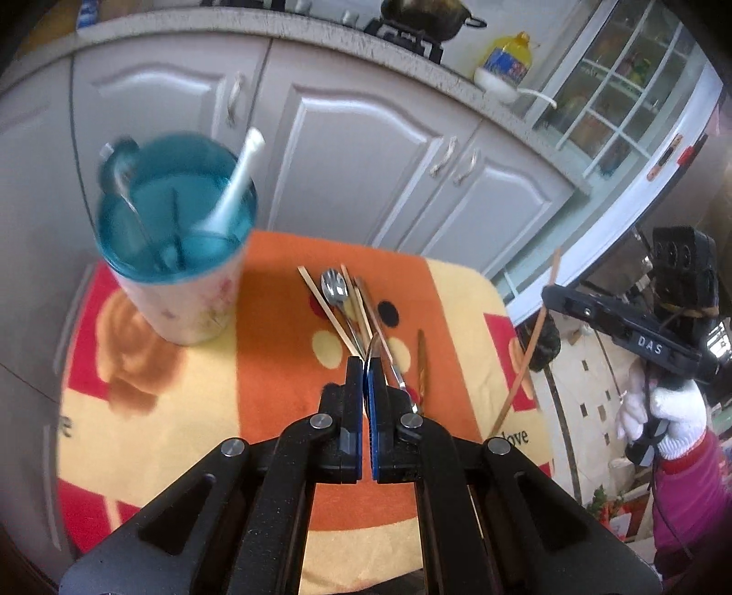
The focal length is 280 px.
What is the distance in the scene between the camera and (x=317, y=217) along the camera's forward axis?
0.66m

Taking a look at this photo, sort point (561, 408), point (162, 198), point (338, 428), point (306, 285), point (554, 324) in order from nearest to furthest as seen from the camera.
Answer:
point (338, 428)
point (162, 198)
point (306, 285)
point (554, 324)
point (561, 408)

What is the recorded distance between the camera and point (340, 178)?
577 mm

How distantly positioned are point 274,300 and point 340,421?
8.66 inches

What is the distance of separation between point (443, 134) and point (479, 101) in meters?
0.11

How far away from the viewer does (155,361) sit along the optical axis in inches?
7.81

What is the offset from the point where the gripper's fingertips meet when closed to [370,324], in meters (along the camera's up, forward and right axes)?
(0.008, 0.184, 0.009)

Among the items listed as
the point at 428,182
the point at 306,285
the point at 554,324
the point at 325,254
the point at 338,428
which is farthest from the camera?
the point at 554,324

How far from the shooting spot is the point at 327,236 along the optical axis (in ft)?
2.36

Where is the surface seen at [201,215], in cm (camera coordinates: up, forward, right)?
(6.9, 19.9, -13.2)

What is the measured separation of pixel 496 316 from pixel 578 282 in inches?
23.11

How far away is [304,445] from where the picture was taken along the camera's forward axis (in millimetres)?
70

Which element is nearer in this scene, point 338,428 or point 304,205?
point 338,428

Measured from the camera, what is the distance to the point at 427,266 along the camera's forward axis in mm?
419

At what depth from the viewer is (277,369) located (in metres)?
0.25

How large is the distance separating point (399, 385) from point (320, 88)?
495 mm

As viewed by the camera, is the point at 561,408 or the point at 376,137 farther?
the point at 561,408

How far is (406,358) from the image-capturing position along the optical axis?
308 mm

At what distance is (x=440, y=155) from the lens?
0.55 meters

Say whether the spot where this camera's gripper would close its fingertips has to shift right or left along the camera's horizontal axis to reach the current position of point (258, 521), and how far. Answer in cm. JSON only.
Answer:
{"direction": "left", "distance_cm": 2.2}

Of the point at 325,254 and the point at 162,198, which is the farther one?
the point at 325,254

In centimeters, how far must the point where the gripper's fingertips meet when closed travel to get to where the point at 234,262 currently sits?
10.8

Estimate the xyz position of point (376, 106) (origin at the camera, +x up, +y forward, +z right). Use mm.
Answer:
(364, 443, 28)

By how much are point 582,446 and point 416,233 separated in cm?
148.0

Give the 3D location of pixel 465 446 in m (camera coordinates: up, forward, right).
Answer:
(-0.044, 0.073, 0.031)

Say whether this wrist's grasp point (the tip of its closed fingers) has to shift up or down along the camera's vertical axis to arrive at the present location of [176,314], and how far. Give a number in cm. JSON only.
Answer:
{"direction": "up", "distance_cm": 2.5}

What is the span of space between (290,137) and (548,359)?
1.10 meters
